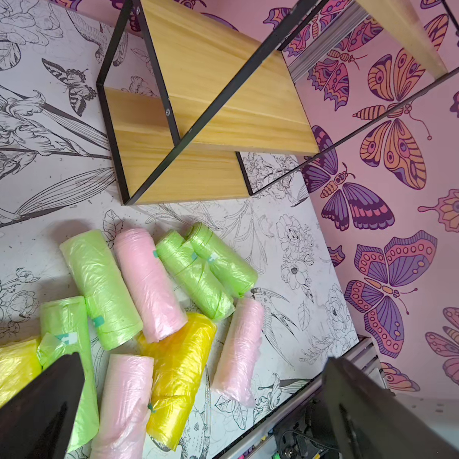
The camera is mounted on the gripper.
Operator: If the lime green roll at (230, 268) were nudged slightly to the left in the image, would the gap between it and the pink roll at (141, 266) in the photo shrink?
Robot: yes
Operator: Looking from the camera, on which side of the lime green roll at (230, 268) would you find the pink roll at (141, 266), right or left?
Robot: left
